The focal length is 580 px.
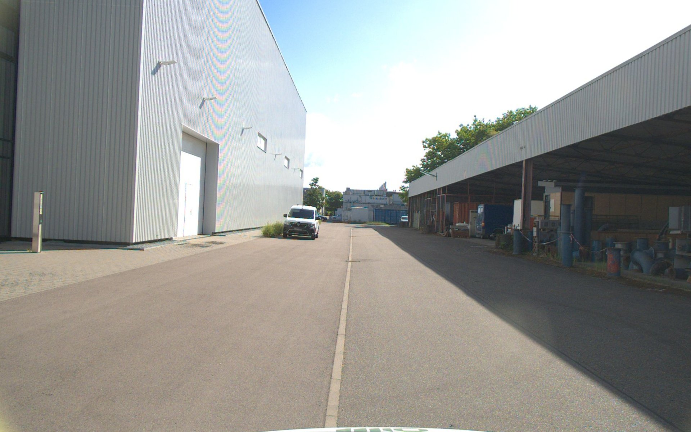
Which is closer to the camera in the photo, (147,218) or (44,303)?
(44,303)

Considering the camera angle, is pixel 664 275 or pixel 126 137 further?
pixel 126 137

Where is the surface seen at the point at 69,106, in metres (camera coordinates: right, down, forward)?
(-8.80, -3.18, 18.17)

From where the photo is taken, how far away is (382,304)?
10089mm

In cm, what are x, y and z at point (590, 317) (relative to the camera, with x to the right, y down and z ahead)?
(370, 155, 901)

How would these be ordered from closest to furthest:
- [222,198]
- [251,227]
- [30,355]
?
[30,355], [222,198], [251,227]

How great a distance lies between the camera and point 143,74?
1844cm

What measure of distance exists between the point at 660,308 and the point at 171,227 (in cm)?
1713

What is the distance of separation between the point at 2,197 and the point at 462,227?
3013 cm

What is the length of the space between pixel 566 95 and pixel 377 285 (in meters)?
12.1

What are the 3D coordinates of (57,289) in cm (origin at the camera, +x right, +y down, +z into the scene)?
(-474, 119, 936)

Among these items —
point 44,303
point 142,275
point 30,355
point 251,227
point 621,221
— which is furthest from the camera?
point 251,227

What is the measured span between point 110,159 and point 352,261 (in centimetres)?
850

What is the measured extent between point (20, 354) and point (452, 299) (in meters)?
7.28

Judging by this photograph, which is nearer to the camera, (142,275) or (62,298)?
(62,298)

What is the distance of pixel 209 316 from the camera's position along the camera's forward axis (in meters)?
8.06

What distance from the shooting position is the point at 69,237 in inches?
719

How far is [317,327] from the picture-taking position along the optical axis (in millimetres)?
7796

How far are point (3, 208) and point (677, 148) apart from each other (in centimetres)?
2835

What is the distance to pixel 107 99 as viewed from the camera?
59.9 feet

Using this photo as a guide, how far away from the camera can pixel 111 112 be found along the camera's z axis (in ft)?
59.9

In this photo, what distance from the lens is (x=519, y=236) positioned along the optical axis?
23.8 m

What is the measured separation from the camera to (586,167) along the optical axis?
38.8 meters
